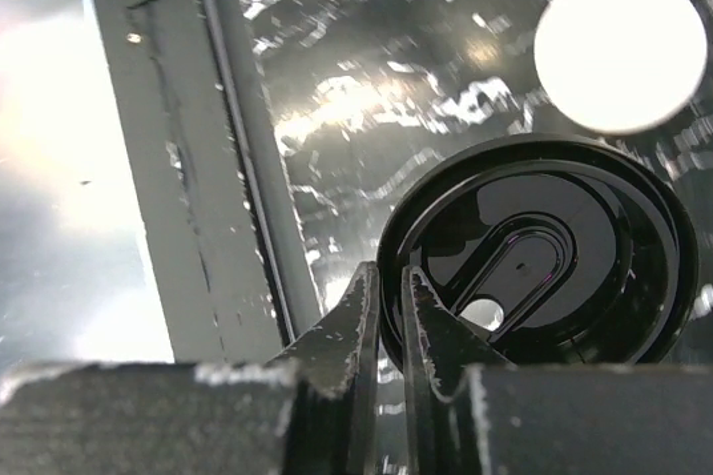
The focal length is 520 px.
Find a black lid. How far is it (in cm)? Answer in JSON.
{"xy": [556, 229], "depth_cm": 15.5}
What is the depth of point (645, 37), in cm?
28.8
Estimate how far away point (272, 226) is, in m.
0.467
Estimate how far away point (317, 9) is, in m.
0.450
